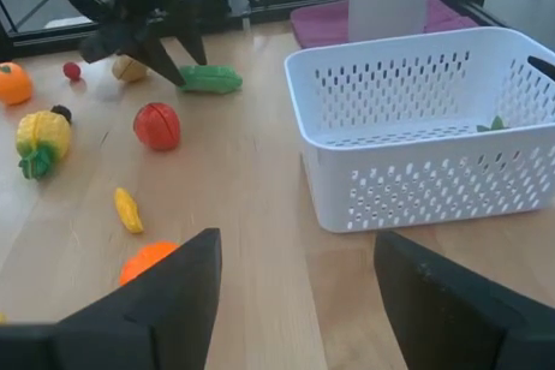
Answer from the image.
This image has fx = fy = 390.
the cucumber distance (gripper tips) - 0.394 m
